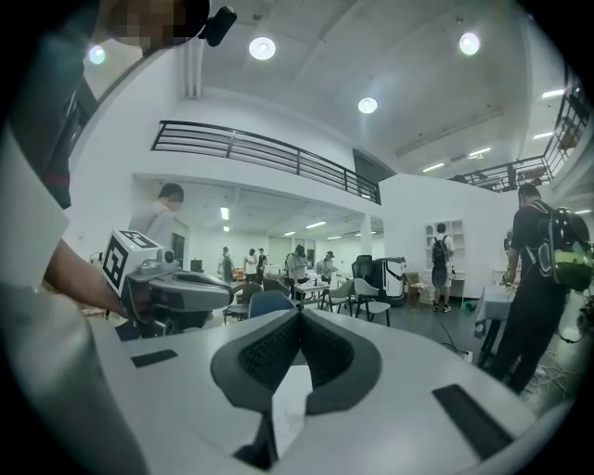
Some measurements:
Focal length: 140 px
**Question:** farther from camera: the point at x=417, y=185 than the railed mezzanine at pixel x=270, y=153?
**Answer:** Yes.

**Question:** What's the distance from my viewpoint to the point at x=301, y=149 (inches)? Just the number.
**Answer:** 132

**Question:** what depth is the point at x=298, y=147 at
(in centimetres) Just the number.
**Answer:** 333

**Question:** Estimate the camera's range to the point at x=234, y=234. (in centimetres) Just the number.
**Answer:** 634

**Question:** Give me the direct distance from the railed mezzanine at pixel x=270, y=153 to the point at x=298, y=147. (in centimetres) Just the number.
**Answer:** 83

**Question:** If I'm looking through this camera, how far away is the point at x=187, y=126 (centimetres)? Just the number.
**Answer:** 223

